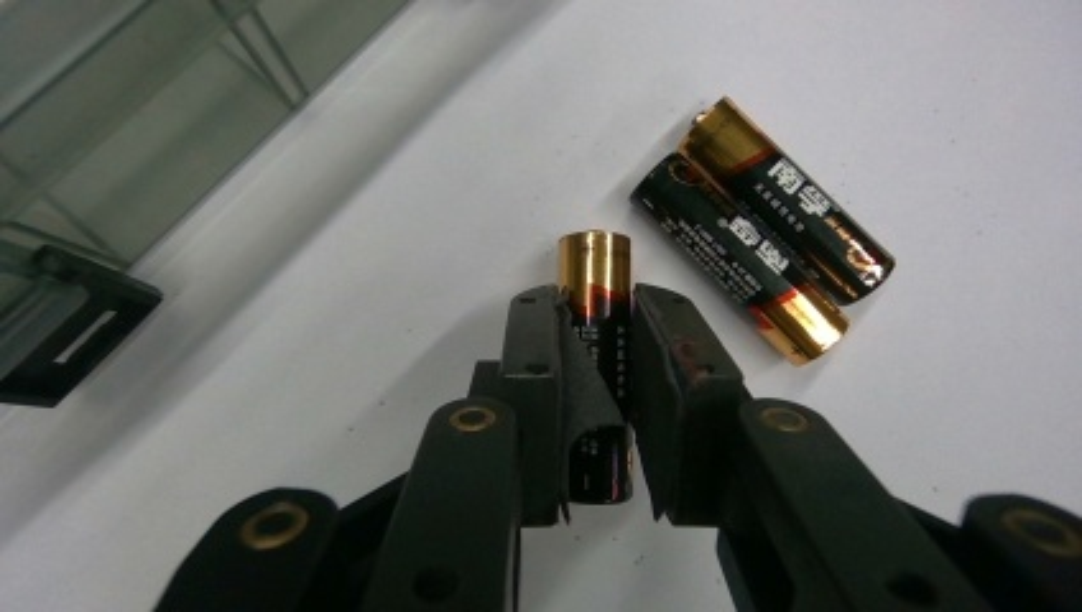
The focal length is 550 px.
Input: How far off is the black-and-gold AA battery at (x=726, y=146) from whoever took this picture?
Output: ~10.9 cm.
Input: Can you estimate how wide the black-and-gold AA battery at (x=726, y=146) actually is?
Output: ~1.2 cm.
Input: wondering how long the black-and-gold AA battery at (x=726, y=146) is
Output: ~4.8 cm.
